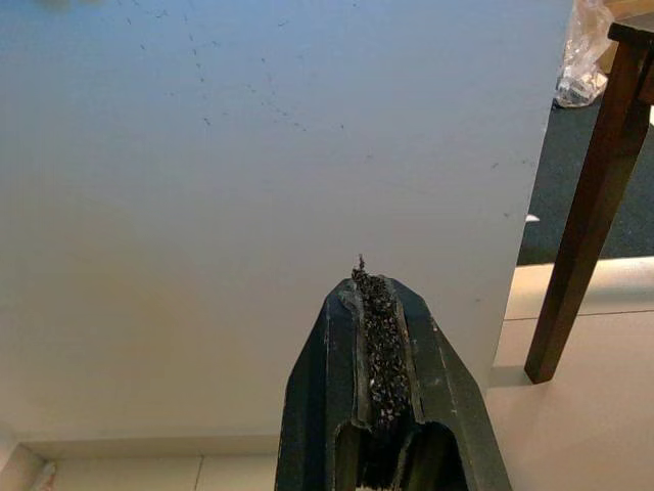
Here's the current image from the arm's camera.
[request] I'm trying to figure out if the surface at (386, 236) or the surface at (162, 100) is closer to the camera. Which?
[reply] the surface at (162, 100)
[request] Looking at this photo, what's the depth of the surface at (476, 252)?
[reply] 482 millimeters
[request] Which is the more faraway one, the surface at (437, 128) or the surface at (525, 378)?
[reply] the surface at (525, 378)
[request] Tell me the distance from the camera to the surface at (591, 241).
[reply] 624 millimeters
